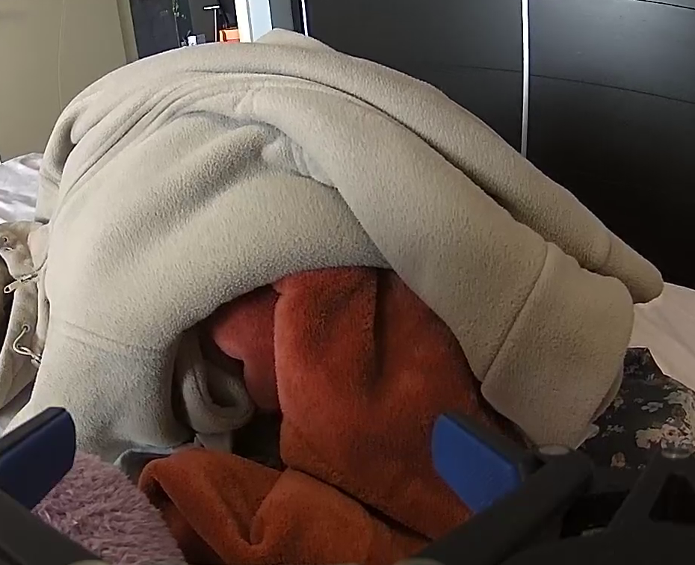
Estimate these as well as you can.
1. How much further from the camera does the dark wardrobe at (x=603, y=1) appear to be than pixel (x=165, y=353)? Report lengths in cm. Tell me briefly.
Something like 78.5 centimeters.
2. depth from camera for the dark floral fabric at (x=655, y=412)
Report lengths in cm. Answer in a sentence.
It's roughly 51.7 centimeters from the lens.
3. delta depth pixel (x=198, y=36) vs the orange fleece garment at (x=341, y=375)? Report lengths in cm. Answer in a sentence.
I'd say 395.6 centimeters.
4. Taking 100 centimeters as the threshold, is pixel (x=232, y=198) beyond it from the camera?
no
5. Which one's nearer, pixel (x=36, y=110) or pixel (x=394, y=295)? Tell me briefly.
pixel (x=394, y=295)
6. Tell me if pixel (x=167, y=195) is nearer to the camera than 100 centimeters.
yes
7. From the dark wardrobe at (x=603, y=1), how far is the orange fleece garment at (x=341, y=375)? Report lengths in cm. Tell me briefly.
136.0 centimeters
